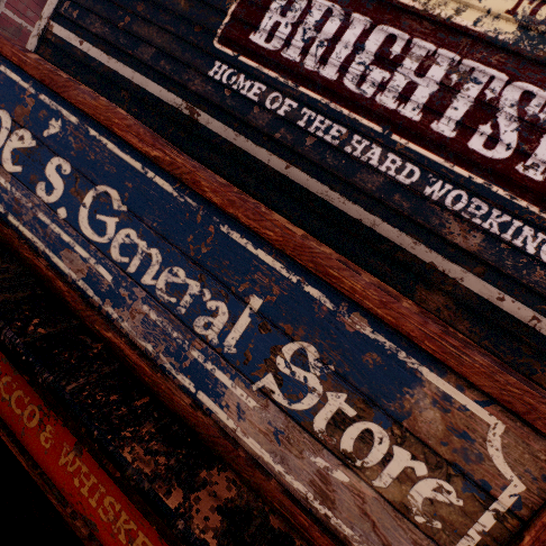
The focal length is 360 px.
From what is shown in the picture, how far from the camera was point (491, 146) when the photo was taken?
290cm

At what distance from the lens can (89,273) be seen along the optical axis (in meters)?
1.64

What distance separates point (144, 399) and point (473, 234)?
8.95 feet

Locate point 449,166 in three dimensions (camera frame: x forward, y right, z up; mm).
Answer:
(2987, 1459, 885)

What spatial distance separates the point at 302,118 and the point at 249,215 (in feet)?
7.85

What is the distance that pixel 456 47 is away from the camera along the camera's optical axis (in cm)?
297

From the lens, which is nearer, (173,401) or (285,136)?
(173,401)

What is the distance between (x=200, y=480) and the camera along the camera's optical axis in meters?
1.29

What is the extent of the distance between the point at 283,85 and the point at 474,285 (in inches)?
98.1

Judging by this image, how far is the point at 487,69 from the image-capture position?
9.50ft

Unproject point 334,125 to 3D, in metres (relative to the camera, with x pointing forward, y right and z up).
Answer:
(3.29, 0.56, 1.37)

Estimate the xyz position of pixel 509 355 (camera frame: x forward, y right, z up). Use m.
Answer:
(2.85, 1.82, -0.63)

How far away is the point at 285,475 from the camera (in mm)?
1344

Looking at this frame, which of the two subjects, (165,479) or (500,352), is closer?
(165,479)

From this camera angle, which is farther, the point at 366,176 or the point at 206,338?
the point at 366,176

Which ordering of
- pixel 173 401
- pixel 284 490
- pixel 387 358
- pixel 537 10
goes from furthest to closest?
pixel 537 10
pixel 173 401
pixel 284 490
pixel 387 358

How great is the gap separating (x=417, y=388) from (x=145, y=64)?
433 cm

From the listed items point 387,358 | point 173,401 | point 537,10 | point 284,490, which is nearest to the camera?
point 387,358

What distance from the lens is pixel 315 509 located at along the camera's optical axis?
131 centimetres

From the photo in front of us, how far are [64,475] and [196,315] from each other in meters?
1.07

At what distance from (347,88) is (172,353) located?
289cm

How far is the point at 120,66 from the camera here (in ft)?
13.2

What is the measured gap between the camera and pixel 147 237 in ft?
5.07
